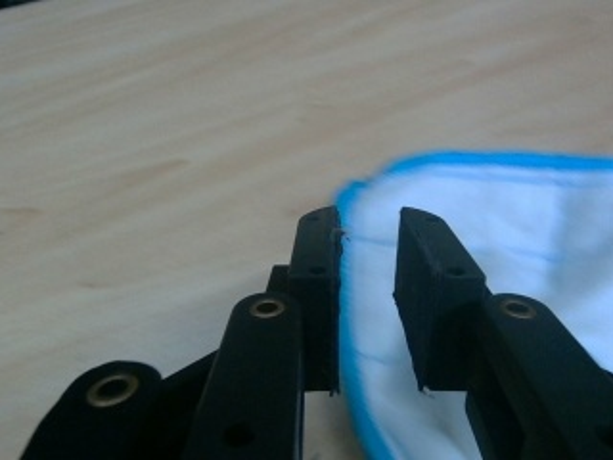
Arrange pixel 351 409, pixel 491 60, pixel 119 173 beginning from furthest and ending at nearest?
pixel 491 60
pixel 119 173
pixel 351 409

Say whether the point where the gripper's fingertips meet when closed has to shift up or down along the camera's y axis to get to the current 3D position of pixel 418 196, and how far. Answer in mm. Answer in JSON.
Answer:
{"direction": "up", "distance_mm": 23}

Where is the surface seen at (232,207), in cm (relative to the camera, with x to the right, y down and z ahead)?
(-3.4, -1.0, 19.7)

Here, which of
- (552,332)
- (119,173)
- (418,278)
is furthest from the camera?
(119,173)

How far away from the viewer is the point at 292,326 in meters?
0.069

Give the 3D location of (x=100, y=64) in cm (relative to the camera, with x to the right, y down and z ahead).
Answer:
(-12.7, -10.3, 26.4)

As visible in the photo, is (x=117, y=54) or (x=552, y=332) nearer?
(x=552, y=332)

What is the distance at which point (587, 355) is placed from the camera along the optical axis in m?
0.058

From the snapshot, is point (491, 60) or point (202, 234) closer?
point (202, 234)

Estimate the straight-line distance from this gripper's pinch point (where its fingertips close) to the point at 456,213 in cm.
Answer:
9.2

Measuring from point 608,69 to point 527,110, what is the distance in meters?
0.066

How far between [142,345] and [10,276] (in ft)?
0.235

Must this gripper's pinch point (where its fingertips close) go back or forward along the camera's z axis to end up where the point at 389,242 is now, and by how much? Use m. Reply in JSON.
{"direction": "forward", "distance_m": 0.068}

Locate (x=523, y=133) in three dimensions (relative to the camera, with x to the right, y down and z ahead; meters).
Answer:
(0.114, -0.051, 0.211)

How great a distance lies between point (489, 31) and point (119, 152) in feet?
0.772

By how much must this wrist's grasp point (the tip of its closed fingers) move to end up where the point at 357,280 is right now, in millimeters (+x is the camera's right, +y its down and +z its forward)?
(5, 13, 59)

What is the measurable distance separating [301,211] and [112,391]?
0.452 feet

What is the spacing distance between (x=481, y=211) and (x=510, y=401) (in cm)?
14.1

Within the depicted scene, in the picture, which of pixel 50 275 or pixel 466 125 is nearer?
pixel 50 275

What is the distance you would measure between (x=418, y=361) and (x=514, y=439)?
2.6 cm

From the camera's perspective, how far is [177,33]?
27.8 cm

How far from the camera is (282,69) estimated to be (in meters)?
0.251

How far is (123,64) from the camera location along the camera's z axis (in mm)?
263

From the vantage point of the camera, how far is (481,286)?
74 mm

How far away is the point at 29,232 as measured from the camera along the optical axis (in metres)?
0.198

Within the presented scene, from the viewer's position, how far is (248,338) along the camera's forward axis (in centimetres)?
6.6

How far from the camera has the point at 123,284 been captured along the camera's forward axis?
17.9 cm
